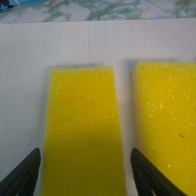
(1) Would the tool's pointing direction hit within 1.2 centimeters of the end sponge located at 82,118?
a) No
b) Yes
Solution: a)
